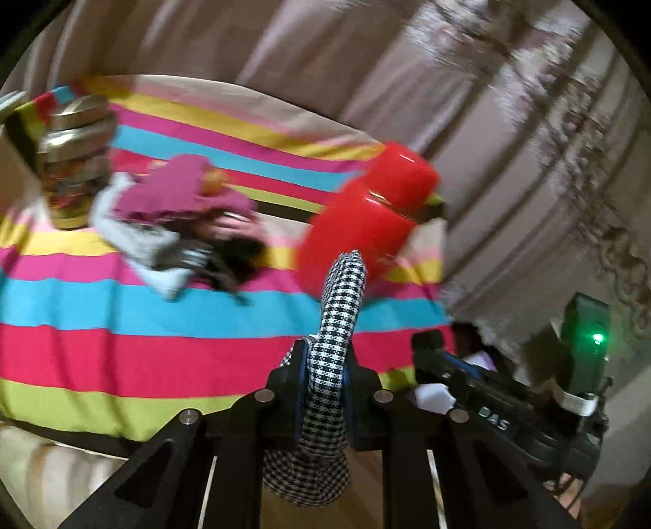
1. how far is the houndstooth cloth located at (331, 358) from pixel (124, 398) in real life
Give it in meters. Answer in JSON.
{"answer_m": 0.220}
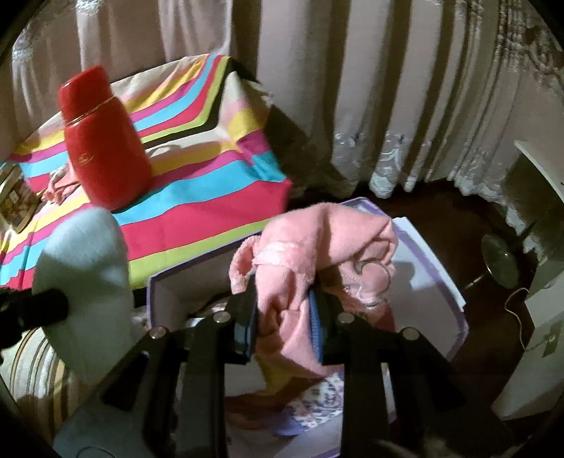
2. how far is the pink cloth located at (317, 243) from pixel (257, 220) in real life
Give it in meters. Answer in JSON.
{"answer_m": 0.183}
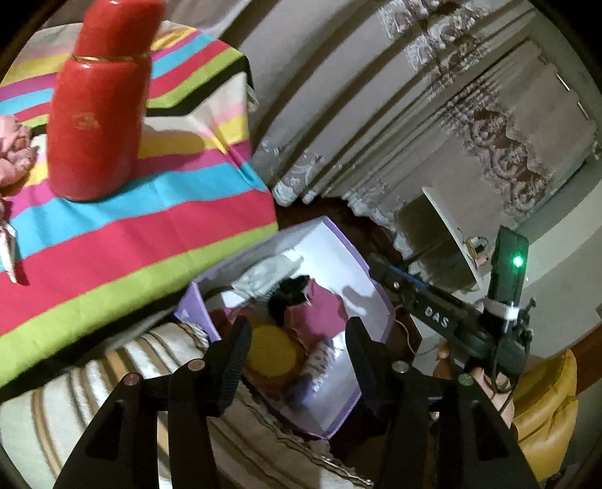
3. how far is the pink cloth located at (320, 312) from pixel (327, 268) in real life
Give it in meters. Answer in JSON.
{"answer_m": 0.133}
